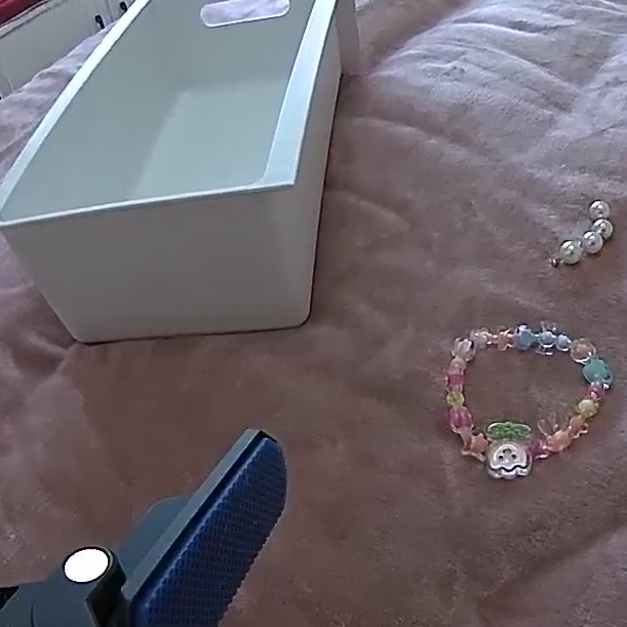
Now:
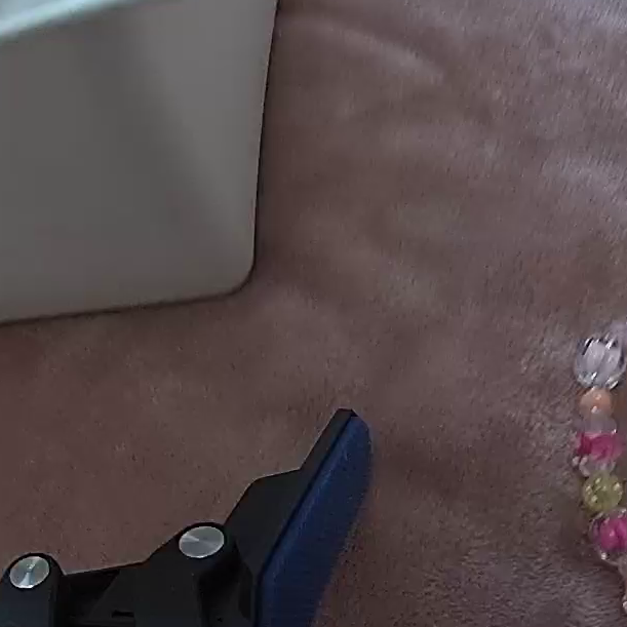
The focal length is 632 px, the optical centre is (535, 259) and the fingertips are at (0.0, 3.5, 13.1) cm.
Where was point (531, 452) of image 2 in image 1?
[427, 384]
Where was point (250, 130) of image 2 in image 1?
[310, 250]
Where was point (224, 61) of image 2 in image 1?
[301, 214]
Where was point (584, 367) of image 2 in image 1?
[454, 349]
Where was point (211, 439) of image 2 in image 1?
[283, 381]
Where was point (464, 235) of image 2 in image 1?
[410, 300]
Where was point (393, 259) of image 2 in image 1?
[376, 310]
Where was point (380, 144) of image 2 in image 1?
[374, 259]
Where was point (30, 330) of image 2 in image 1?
[182, 339]
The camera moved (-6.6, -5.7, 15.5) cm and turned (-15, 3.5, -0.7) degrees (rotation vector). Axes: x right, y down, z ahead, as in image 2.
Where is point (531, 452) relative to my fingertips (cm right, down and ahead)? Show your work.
Match in image 1: (427, 384)
Lens distortion: small
Without the rotation = (427, 384) rotated by (15, -3.5, 0.7) degrees = (388, 216)
Parallax in y = 216 - 452 = -236 px
Pixels from centre = 216 - 259 = -43 px
Depth = (focal length * move down - pixels from centre * move ahead) / parallax = (632 * (-5.7) - (-43) * 15.5) / (-236) = (-3602.4 - (-666.5)) / (-236) = -2935.9 / (-236) = 12.4 cm
Right of the camera = (x - centre x) * depth / focal length = (531 - 535) * 12.4 / 632 = -0.1 cm
Down from the camera = (y - centre y) * depth / focal length = (452 - 259) * 12.4 / 632 = 3.8 cm
From the fingertips = (right, down, depth) - fingertips = (-0.1, 3.8, 12.4) - (0.0, 3.5, 13.1) = (-0.1, 0.3, -0.7) cm
If I closed now, would that point be between the fingertips? yes
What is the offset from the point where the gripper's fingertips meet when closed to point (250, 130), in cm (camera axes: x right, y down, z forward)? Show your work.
Match in image 1: (310, 250)
Lens distortion: too large to triangulate
Estimated depth: about 15.7 cm
Right of the camera: about -7.7 cm
Down from the camera: about -3.5 cm
From the fingertips = (right, down, depth) - fingertips = (-7.7, -3.5, 15.7) - (0.0, 3.5, 13.1) = (-7.7, -7.0, 2.6) cm
If I closed now, would that point be between the fingertips? no
